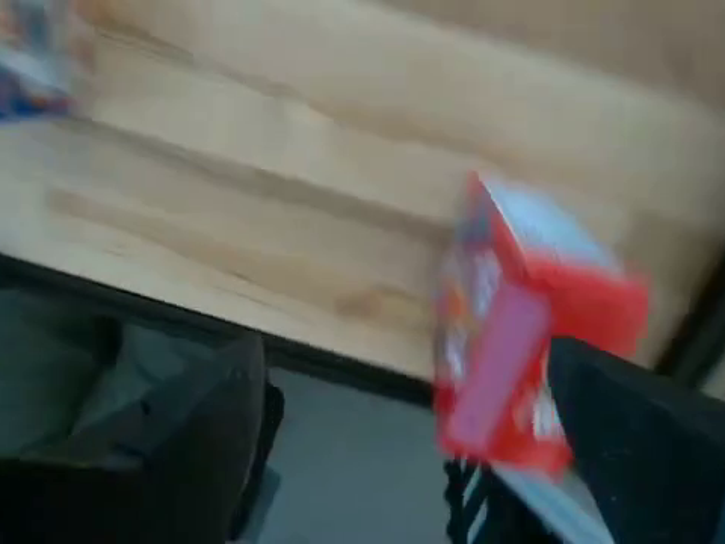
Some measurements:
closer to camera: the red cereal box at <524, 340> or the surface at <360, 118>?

Should be the red cereal box at <524, 340>.

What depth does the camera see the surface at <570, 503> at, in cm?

I'd say 24.4 cm.

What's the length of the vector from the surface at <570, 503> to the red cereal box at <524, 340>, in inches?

Roughly 6.1 in in a straight line.

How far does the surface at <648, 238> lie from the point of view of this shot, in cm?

24.5 cm, roughly.

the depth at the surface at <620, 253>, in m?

About 0.250 m from the camera.

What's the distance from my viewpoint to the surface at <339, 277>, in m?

I'd say 0.273 m.

